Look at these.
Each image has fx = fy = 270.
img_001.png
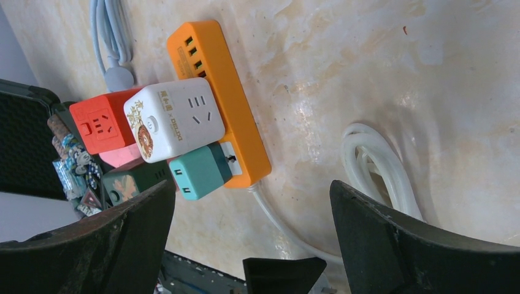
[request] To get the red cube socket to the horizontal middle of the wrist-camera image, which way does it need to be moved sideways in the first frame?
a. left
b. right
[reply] b. right
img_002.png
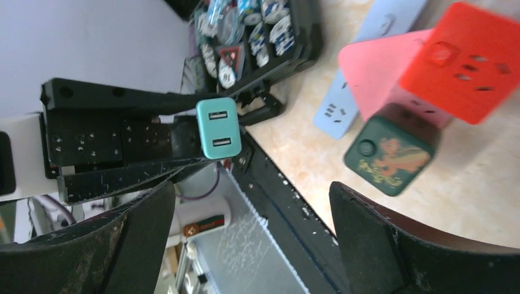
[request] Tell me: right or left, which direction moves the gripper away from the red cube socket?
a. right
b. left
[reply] b. left
